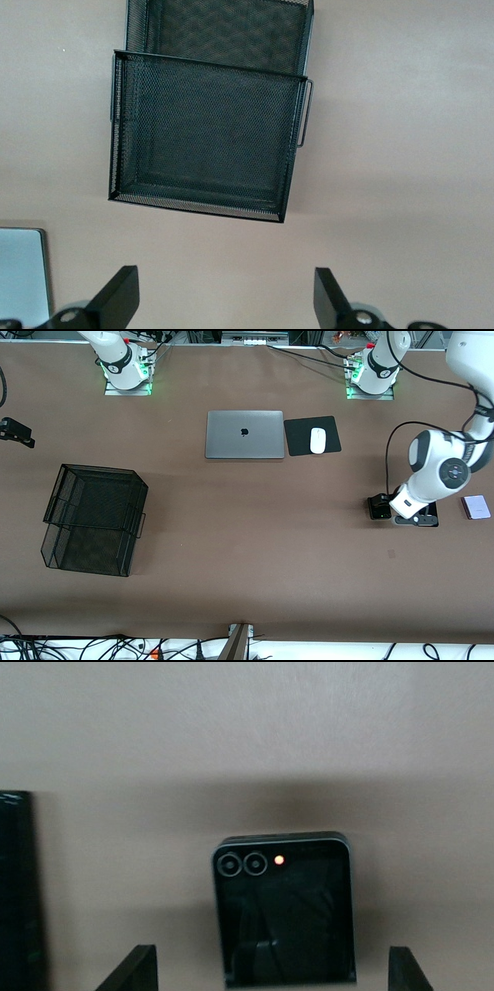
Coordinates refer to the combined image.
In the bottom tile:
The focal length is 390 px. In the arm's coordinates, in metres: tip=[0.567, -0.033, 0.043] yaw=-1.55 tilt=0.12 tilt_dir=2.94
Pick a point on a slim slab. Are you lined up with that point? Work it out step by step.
Slim slab: at (1, 904)
Spot straight below the gripper: (278, 918)
Gap right in the picture: about -0.150 m
Gap up in the picture: about 0.004 m
Picture right, in the arm's axes = (cos(yaw), sin(yaw)) = (cos(-1.55), sin(-1.55)) = (0.021, -1.000)
Picture up, in the arm's axes = (-sin(yaw), cos(yaw)) = (1.000, 0.021)
Move = gap right * picture right + gap up * picture up = -0.150 * (0.021, -1.000) + 0.004 * (1.000, 0.021) = (0.001, 0.150) m
New position = tip + move = (0.567, -0.033) + (0.001, 0.150) = (0.568, 0.117) m
Distance to move = sqrt(0.001^2 + 0.150^2) = 0.150 m
Lined up (within 0.02 m)? 0.150 >= 0.02, so no
